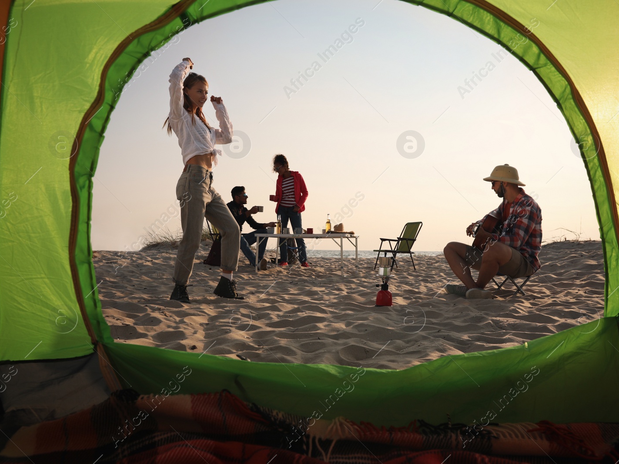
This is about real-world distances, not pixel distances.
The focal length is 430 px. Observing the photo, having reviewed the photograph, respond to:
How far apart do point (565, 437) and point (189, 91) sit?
3381mm

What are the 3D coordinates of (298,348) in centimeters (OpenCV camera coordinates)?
(-6, 68, 248)

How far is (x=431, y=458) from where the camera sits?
1.33 metres

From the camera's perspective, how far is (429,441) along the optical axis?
1445 millimetres

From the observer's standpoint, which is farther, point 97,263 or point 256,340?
point 97,263

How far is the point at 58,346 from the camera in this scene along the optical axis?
197 cm

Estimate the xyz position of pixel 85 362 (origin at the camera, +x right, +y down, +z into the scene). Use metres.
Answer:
(-1.00, 0.58, 1.95)

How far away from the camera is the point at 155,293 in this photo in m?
4.44

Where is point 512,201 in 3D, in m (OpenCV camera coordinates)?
(2.00, -0.30, 4.15)

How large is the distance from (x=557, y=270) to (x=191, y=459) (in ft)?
19.9

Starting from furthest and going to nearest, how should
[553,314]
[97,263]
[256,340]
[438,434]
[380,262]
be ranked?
[97,263], [380,262], [553,314], [256,340], [438,434]

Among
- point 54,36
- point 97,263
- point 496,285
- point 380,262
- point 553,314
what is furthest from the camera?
point 97,263

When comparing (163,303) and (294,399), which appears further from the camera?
(163,303)

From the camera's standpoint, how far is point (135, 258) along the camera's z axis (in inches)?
317

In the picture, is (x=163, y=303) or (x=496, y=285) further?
(x=496, y=285)

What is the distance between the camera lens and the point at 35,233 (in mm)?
1935

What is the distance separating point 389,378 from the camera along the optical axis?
1.76 meters

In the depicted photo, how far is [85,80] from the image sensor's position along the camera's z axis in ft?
6.41

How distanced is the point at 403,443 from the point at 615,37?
1.85m

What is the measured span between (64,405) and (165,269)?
4986 millimetres

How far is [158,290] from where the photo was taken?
4652 mm

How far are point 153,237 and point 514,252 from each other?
9603mm

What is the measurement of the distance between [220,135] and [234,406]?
281 centimetres
